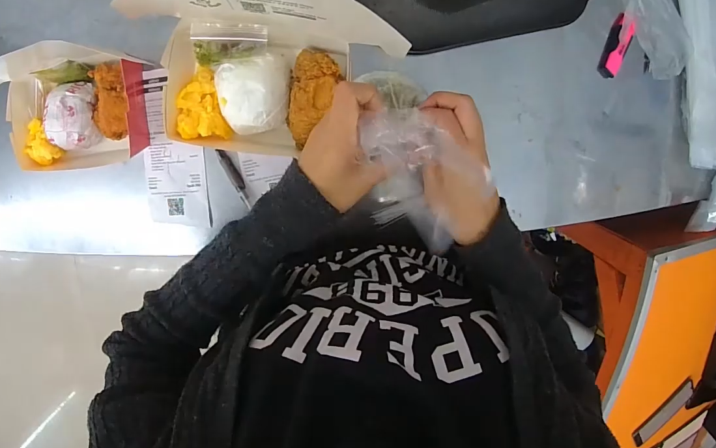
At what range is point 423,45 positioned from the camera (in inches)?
16.41

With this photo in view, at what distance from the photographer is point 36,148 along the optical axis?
36.7cm

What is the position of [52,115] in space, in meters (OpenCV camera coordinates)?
(-0.353, -0.119, 0.355)

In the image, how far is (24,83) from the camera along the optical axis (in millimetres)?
338

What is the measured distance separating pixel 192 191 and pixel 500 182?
0.368 meters

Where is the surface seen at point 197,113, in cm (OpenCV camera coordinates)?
(-17.0, -11.7, 39.1)

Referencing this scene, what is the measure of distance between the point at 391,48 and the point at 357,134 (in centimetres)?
10.5

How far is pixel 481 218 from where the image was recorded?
30.9 cm

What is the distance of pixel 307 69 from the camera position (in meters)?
0.385

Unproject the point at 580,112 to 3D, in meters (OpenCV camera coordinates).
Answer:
(0.290, -0.127, 0.440)

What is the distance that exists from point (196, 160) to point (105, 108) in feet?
0.413

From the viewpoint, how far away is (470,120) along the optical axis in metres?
0.298

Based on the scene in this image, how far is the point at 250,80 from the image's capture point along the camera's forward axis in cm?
37.3

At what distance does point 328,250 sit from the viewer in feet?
1.342

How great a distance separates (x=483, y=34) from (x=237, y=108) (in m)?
0.293

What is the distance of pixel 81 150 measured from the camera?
15.97 inches

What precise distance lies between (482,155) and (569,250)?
3.260ft
